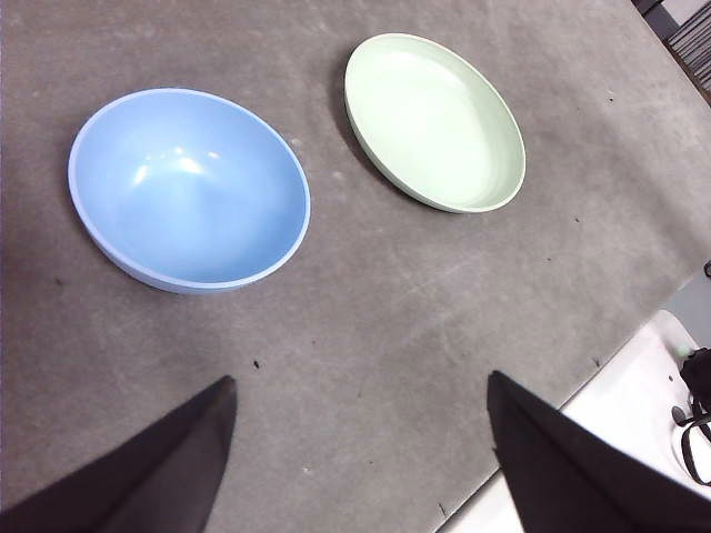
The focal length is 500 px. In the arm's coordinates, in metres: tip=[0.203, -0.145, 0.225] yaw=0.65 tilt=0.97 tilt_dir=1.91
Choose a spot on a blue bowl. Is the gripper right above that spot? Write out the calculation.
Blue bowl: pixel (189, 189)
Where the gripper would land: (220, 496)
Error right in the image ≈ -0.051 m
Error up in the image ≈ 0.183 m
Image right, in the arm's axes = (cos(yaw), sin(yaw)) = (cos(0.65), sin(0.65)) = (0.796, 0.605)
Image up, in the arm's axes = (-sin(yaw), cos(yaw)) = (-0.605, 0.796)
Move = error right * image right + error up * image up = -0.051 * (0.796, 0.605) + 0.183 * (-0.605, 0.796) = (-0.151, 0.115) m
Target = tip + move = (0.203, -0.145) + (-0.151, 0.115) = (0.052, -0.030) m
Distance to move = sqrt((-0.151)^2 + 0.115^2) = 0.190 m
Lined up (within 0.02 m)? 0.190 >= 0.02, so no
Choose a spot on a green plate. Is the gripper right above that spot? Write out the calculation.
Green plate: pixel (433, 120)
Where the gripper would land: (220, 496)
Error right in the image ≈ 0.158 m
Error up in the image ≈ 0.347 m
Image right, in the arm's axes = (cos(yaw), sin(yaw)) = (cos(0.65), sin(0.65)) = (0.796, 0.605)
Image up, in the arm's axes = (-sin(yaw), cos(yaw)) = (-0.605, 0.796)
Move = error right * image right + error up * image up = 0.158 * (0.796, 0.605) + 0.347 * (-0.605, 0.796) = (-0.084, 0.372) m
Target = tip + move = (0.203, -0.145) + (-0.084, 0.372) = (0.119, 0.227) m
Distance to move = sqrt((-0.084)^2 + 0.372^2) = 0.381 m
Lined up (within 0.02 m)? 0.381 >= 0.02, so no
